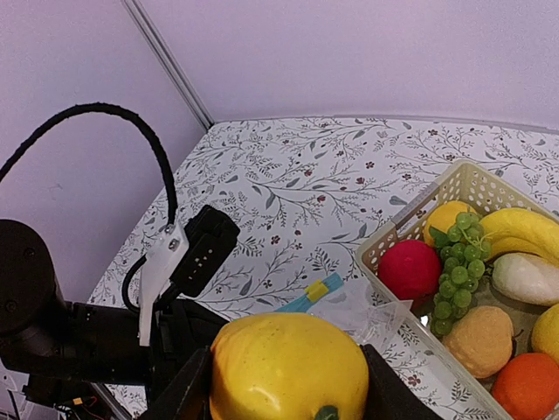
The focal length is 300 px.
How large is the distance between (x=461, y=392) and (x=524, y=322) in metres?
0.11

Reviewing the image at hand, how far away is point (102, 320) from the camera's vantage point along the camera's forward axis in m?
0.16

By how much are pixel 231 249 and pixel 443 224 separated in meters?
0.27

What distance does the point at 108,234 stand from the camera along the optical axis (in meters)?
0.67

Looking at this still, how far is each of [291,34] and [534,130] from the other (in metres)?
0.52

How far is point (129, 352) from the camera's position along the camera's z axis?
0.16 m

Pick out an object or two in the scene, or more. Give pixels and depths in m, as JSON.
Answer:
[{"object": "bag", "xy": [362, 310], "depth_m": 0.359}]

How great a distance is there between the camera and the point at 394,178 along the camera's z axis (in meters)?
0.47

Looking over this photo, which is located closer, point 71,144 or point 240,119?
point 71,144

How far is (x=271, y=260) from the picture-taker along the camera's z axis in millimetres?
465

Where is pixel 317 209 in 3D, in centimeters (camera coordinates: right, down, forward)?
(6.1, 0.2, 49.6)

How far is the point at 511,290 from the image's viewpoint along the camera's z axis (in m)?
0.26

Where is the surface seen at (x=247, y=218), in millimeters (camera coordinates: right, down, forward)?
(-61, 18, 546)

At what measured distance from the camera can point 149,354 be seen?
154 mm

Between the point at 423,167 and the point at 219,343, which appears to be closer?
the point at 219,343

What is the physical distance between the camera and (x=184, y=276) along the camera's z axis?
166 mm

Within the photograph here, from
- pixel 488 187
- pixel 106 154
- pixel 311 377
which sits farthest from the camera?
pixel 106 154

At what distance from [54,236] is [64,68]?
0.38 m
